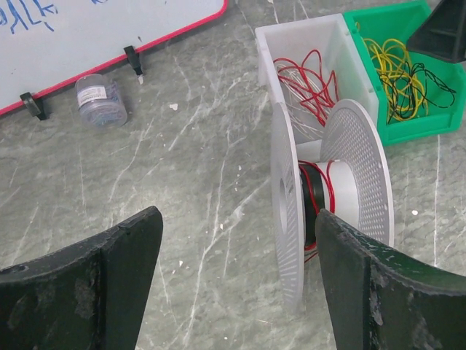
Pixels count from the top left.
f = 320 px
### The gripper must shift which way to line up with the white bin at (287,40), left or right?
right

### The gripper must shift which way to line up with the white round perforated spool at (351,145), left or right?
right

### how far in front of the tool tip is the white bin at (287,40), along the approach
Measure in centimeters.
33.2 centimeters

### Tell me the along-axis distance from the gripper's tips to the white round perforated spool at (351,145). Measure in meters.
0.112 meters

